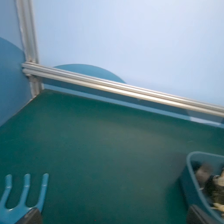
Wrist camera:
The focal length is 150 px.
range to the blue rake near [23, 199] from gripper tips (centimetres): 24
